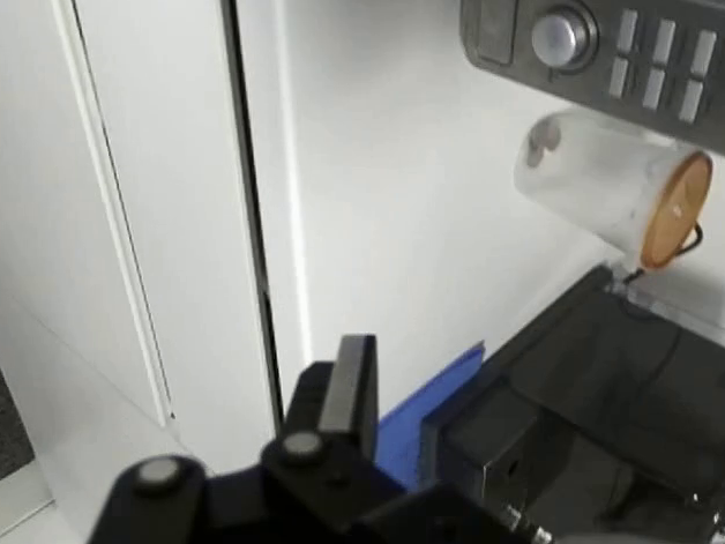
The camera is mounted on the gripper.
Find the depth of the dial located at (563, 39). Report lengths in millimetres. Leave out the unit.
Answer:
456
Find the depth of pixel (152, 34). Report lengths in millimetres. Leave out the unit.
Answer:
514
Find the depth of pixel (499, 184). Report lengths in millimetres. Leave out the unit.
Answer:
636
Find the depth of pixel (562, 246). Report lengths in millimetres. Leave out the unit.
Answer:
766
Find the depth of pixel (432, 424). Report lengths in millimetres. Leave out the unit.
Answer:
714
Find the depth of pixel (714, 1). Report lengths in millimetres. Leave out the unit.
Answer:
391
